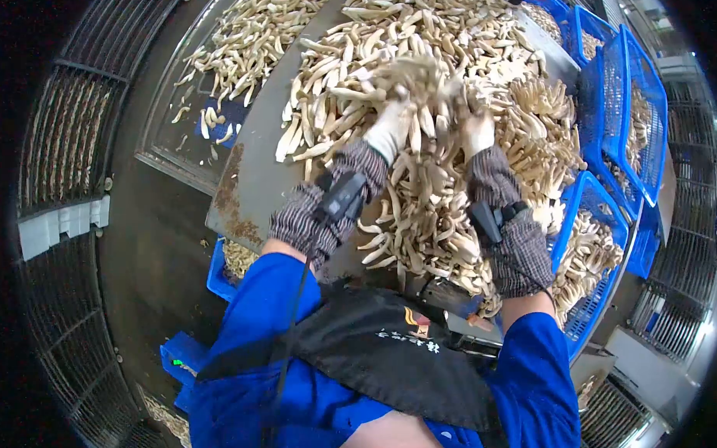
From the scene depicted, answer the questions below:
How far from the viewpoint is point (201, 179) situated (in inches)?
27.30

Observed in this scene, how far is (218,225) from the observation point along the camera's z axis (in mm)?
545

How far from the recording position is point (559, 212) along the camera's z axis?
42.4 cm

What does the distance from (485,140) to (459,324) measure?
0.529 metres

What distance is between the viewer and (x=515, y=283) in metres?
0.292

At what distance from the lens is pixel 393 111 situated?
1.165ft

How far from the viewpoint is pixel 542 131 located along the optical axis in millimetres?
383

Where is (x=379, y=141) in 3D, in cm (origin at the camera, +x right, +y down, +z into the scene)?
(3.3, -13.3, 36.7)

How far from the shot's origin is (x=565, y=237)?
41.0cm

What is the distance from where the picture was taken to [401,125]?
1.184 ft

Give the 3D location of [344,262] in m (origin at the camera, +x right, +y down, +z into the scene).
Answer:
(-0.034, 0.095, 0.576)

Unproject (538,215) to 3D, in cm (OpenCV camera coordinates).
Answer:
(43.0, -2.2, 44.8)

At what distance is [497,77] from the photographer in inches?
19.51
